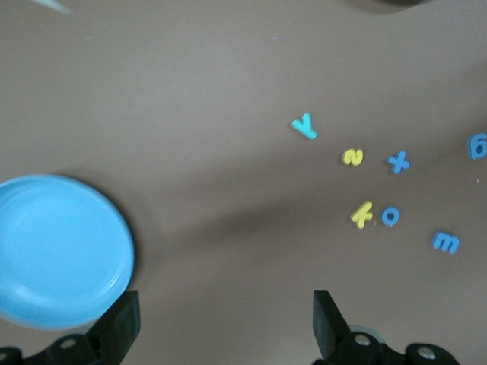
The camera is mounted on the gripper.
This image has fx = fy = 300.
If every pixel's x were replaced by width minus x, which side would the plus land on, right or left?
Left
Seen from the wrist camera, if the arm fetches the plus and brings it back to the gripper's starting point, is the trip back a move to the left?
Yes
